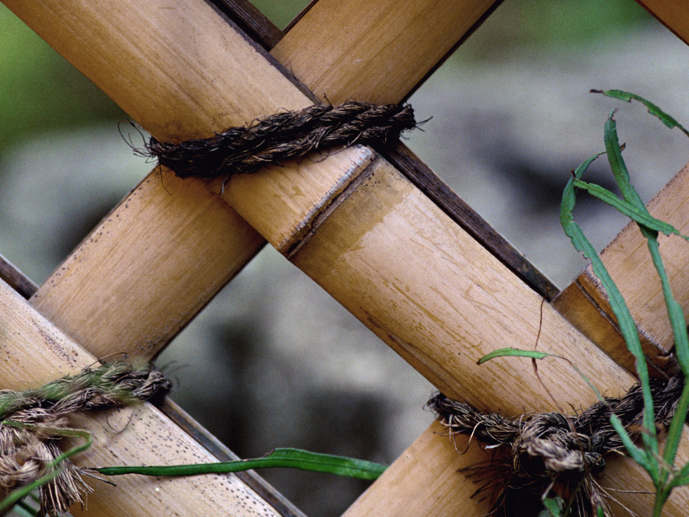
Question: Tell me how far it is between the split bamboo strip at pixel x=352, y=64 and the green leaf at pixel x=265, y=462. Use centimetres. A rough figure will do. Format: JSON
Answer: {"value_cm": 11}

Question: Depth to the split bamboo strip at pixel x=352, y=64, please. Use centimetres. A rough figure will do. Format: JSON
Answer: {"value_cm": 24}

Question: What's the depth of the green leaf at pixel x=265, y=462 in this frame? Use centimetres. A rough figure will do. Format: JSON
Answer: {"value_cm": 23}

